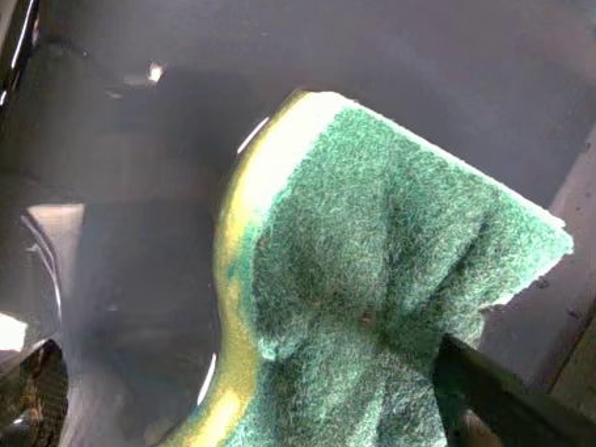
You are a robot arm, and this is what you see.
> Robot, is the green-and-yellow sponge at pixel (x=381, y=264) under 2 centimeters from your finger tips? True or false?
false
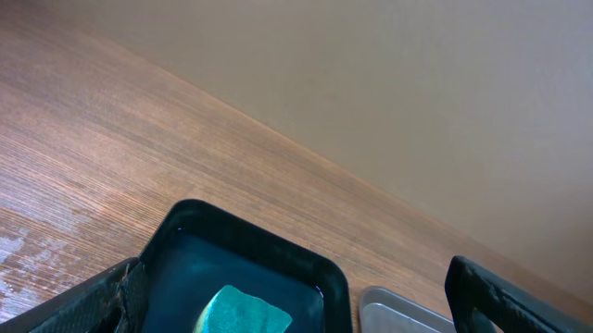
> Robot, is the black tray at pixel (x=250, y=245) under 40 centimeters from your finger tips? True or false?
true
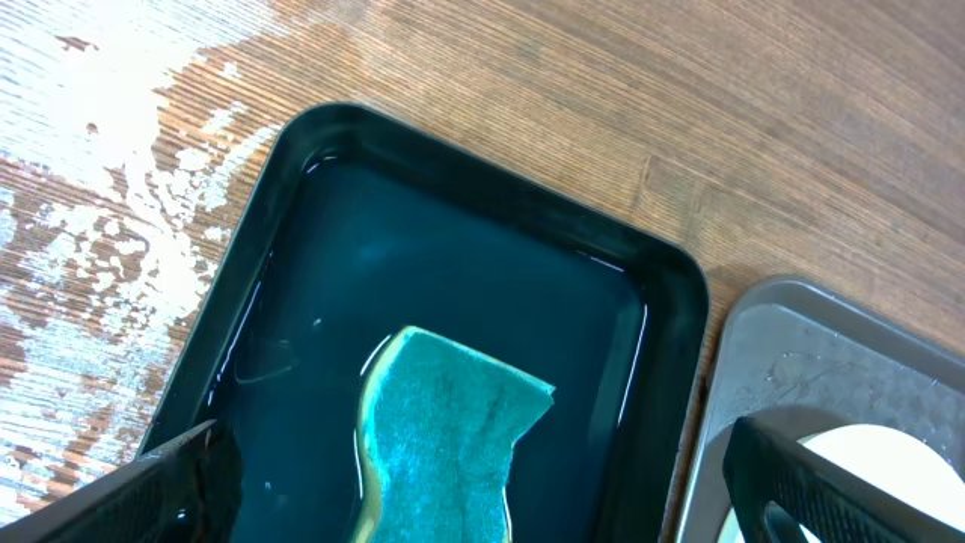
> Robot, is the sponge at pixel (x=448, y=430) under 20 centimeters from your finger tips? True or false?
true
